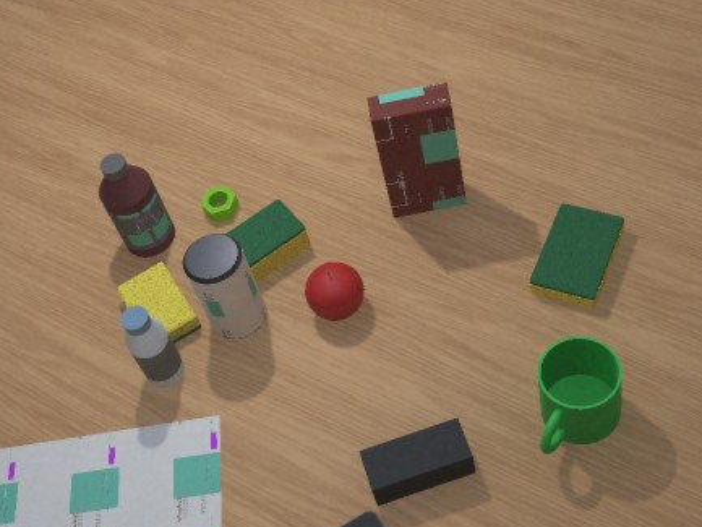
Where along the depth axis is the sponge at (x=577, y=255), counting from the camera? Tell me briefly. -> The depth is 1.3 meters.
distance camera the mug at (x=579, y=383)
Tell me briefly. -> It's about 1.2 meters away.
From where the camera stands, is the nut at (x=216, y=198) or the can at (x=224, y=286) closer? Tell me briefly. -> The can is the nearer one.
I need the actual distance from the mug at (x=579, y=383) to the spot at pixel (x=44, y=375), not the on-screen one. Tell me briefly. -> Estimated: 0.6 meters.
